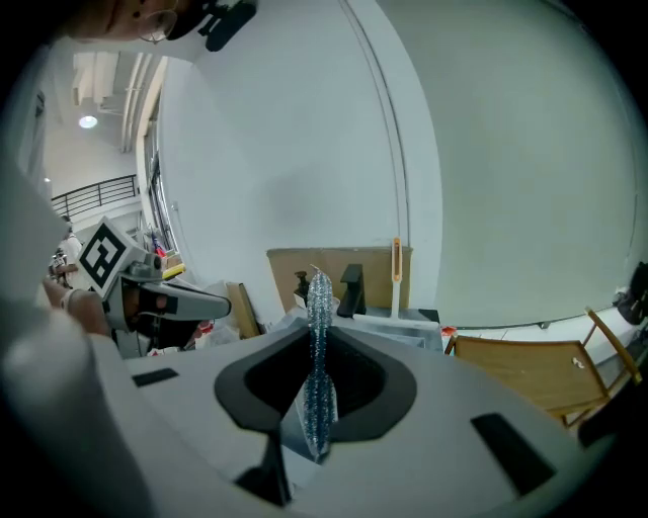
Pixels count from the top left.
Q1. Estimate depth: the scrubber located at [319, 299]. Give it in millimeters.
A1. 113 mm

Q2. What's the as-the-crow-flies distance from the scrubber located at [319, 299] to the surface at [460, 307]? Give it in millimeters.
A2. 683 mm

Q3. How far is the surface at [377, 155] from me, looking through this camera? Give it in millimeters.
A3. 401 mm

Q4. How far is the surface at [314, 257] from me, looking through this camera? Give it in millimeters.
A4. 590 mm

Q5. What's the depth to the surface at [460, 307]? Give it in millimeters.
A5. 474 mm

